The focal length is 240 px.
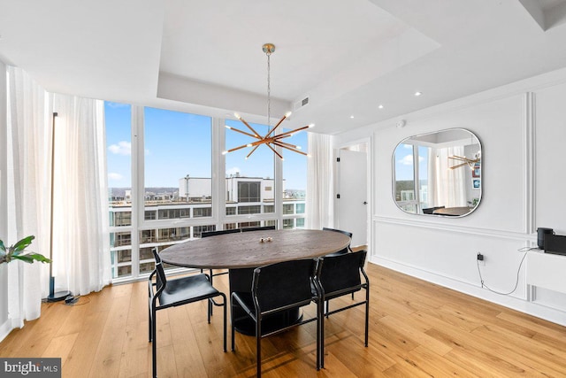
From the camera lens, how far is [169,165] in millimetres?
3725

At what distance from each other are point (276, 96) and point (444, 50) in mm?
2318

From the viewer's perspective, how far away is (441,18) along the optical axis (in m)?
1.66

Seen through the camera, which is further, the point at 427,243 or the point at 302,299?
the point at 427,243

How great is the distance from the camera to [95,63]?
2219 millimetres

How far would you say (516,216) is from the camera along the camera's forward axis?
2.64 meters

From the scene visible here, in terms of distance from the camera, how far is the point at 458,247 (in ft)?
10.3

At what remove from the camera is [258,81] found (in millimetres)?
3295

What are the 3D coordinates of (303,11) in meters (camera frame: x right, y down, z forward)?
(0.17, -1.46, 2.01)

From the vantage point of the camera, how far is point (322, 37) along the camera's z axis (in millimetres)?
2355

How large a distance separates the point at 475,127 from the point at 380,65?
1.53 m

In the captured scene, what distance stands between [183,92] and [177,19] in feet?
4.09

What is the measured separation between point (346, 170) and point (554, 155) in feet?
10.2

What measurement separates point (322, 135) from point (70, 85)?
12.9ft

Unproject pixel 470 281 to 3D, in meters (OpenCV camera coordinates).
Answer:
(2.32, 1.14, 3.01)

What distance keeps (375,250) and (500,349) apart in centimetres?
231

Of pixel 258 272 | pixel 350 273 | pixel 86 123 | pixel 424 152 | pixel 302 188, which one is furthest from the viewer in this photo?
pixel 302 188

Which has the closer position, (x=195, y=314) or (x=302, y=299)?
(x=302, y=299)

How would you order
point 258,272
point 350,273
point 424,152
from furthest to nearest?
1. point 424,152
2. point 350,273
3. point 258,272

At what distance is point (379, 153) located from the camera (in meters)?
4.21

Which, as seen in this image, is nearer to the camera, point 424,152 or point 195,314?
point 195,314

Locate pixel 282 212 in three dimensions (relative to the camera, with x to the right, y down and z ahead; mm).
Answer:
(-9, 443, 4676)

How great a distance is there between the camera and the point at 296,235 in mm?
2750
